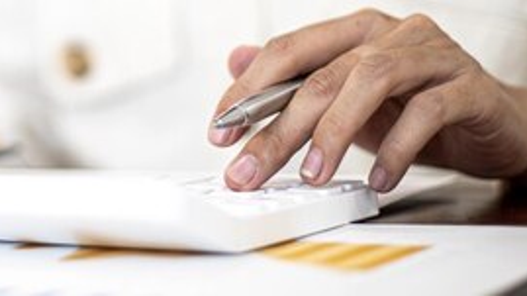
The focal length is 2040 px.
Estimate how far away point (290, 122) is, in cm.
77.2
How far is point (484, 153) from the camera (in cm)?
86.4
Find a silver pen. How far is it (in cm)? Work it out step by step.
Location: (259, 104)
Edge pixels: (214, 126), (302, 83)
Apparent size = sqrt((302 - 214)**2 + (126 - 83)**2) = 98 px
Physical size ~ 3.7 cm
Distance = focal length * physical size / apparent size = 2040 * 3.7 / 98 = 77.0 cm
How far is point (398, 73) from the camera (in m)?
0.782
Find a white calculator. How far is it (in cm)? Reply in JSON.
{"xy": [126, 208], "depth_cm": 66.8}
